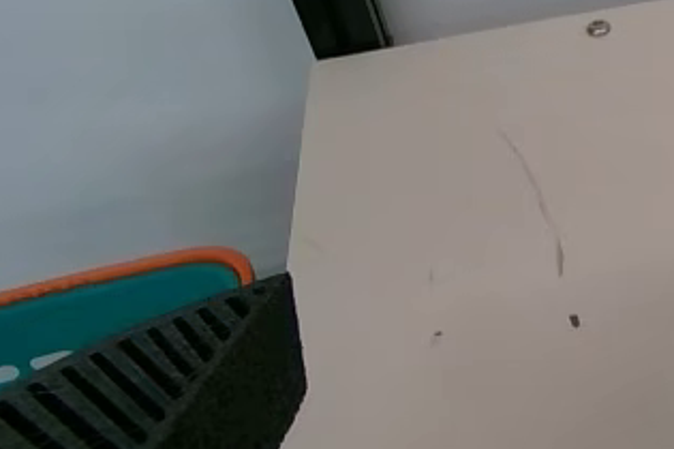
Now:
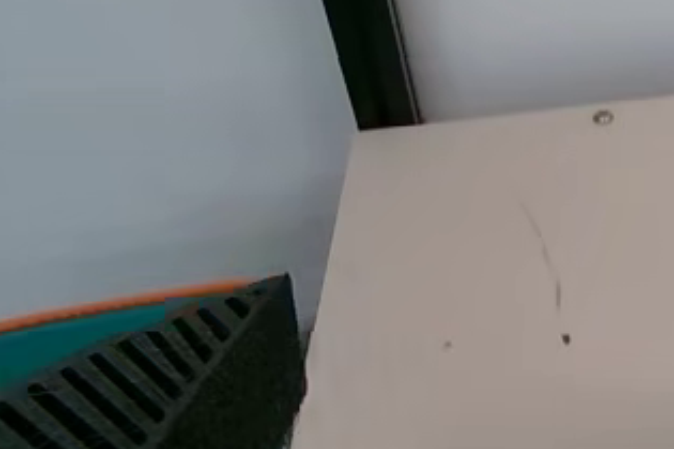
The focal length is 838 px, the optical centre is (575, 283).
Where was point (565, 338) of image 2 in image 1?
[573, 319]
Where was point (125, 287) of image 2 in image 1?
[83, 244]
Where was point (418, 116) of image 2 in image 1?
[383, 36]
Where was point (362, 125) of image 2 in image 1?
[319, 53]
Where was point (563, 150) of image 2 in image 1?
[554, 73]
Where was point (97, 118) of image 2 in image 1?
[15, 63]
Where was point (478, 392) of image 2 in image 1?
[474, 387]
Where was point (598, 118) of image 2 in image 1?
[591, 30]
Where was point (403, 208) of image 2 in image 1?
[373, 157]
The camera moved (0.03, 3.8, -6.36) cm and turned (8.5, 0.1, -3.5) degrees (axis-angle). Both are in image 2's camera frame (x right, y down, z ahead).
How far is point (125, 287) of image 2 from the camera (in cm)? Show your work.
Match in image 1: (83, 244)
Lens distortion: small
Corrected for the turn = (83, 244) rotated by (-8.5, -0.1, 3.5) degrees = (80, 338)
Parallax in y = 338 - 287 = 51 px
Pixels from centre = 338 - 283 = 55 px
Depth = (focal length * move down - pixels from centre * move ahead) / parallax = (838 * 3.8 - 55 * (-6.36)) / 51 = (3184.4 - (-349.8)) / 51 = 3534.2 / 51 = 69.3 cm
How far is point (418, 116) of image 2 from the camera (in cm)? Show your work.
Match in image 1: (383, 36)
Lens distortion: small
Corrected for the turn = (383, 36) rotated by (-8.5, -0.1, 3.5) degrees = (399, 155)
Parallax in y = 155 - 116 = 39 px
Pixels from centre = 155 - 283 = -128 px
Depth = (focal length * move down - pixels from centre * move ahead) / parallax = (838 * 3.8 - (-128) * (-6.36)) / 39 = (3184.4 - 814.08) / 39 = 2370.32 / 39 = 60.8 cm
